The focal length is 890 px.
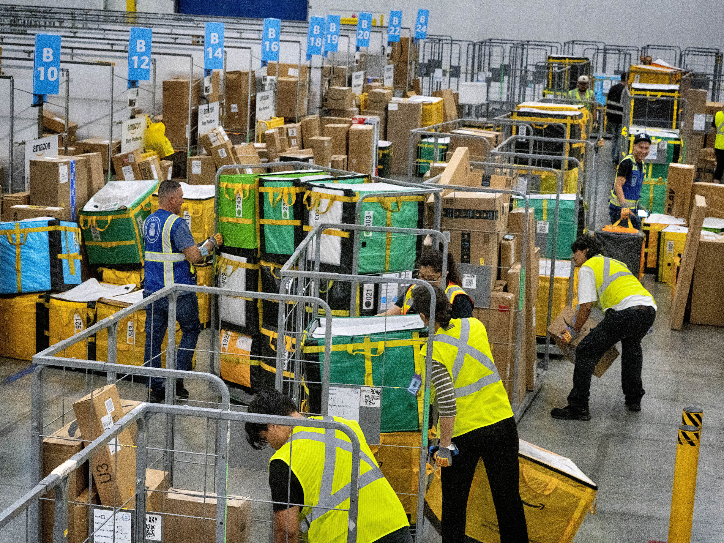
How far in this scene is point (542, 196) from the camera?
920 cm

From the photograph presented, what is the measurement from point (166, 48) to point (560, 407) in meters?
9.15

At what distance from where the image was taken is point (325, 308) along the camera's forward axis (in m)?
4.34

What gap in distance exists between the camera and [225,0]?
99.3 ft

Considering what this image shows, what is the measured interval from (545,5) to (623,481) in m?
22.2

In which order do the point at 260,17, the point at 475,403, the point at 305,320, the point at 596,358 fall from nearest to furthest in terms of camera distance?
the point at 475,403 < the point at 305,320 < the point at 596,358 < the point at 260,17

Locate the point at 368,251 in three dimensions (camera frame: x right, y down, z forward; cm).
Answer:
(4, -14, 622)

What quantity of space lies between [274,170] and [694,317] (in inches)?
197

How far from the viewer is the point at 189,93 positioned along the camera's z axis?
1118 centimetres

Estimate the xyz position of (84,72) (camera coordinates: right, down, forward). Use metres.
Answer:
(-3.33, -2.39, 10.75)

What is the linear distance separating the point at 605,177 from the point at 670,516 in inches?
547

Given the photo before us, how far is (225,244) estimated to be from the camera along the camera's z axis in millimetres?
6959

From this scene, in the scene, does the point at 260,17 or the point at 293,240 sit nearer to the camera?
the point at 293,240

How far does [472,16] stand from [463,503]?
23831 millimetres

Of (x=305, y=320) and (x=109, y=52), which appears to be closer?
(x=305, y=320)

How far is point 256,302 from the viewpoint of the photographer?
6.80 meters

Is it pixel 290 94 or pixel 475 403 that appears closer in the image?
pixel 475 403

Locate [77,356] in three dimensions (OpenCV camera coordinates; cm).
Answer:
(-251, 74, 787)

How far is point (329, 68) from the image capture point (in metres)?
15.2

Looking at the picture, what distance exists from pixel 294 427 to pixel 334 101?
1187cm

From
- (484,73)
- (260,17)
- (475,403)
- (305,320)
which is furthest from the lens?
(260,17)

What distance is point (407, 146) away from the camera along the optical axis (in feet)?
51.5

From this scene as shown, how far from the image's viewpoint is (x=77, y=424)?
3.77m
